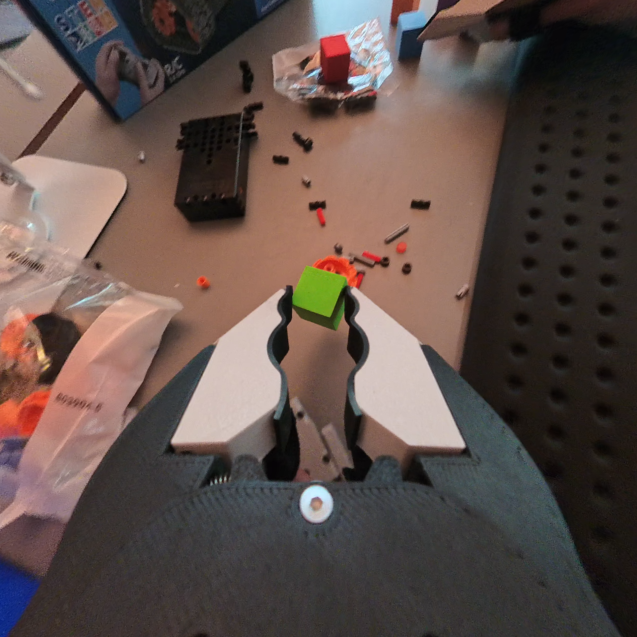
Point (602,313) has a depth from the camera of 171 millimeters.
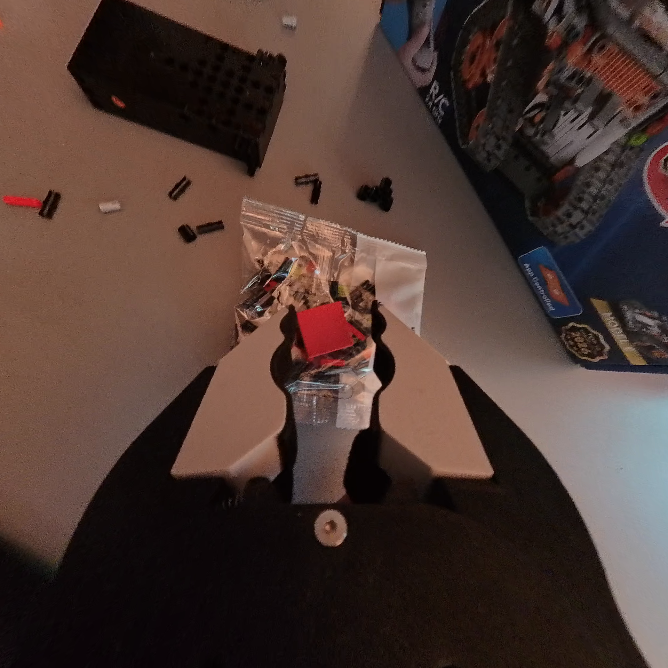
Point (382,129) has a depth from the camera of 214 millimeters.
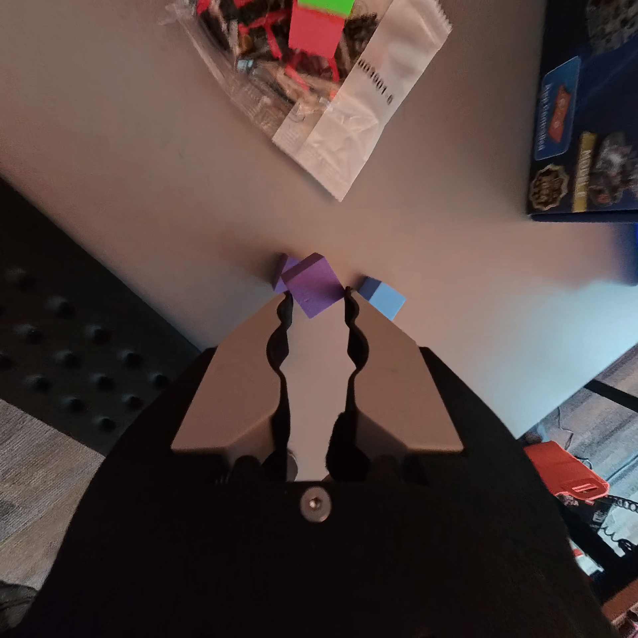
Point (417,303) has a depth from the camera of 228 millimeters.
